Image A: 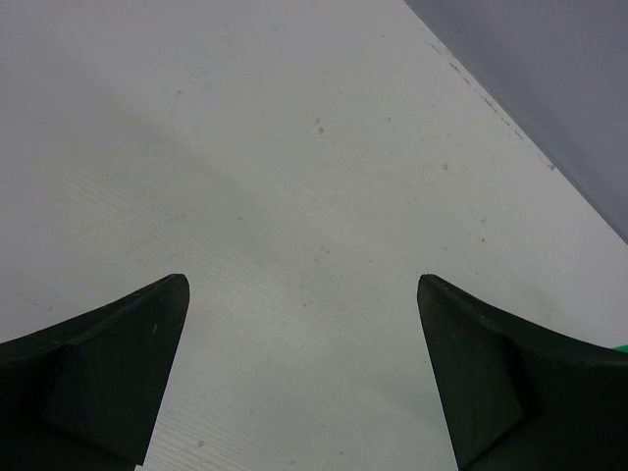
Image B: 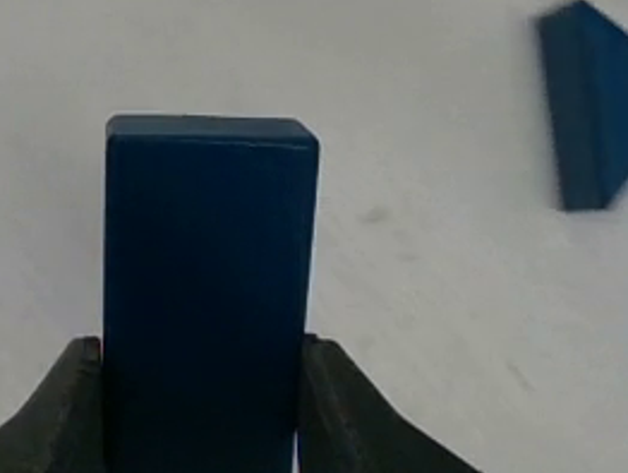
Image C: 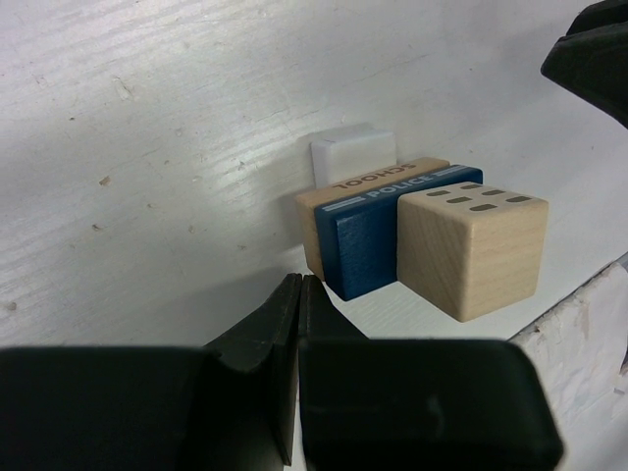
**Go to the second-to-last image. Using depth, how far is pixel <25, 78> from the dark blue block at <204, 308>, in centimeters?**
around 14.1 centimeters

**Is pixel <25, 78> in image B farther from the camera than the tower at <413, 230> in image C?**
yes

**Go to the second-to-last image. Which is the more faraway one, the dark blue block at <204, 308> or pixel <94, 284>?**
pixel <94, 284>

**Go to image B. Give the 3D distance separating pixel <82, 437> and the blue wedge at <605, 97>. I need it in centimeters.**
around 19.3 centimeters

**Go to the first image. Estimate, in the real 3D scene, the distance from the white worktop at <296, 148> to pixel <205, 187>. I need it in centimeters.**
around 10.3 centimeters

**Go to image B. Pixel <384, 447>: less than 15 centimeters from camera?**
yes

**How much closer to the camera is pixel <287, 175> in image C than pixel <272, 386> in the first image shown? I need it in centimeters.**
20.0 centimeters

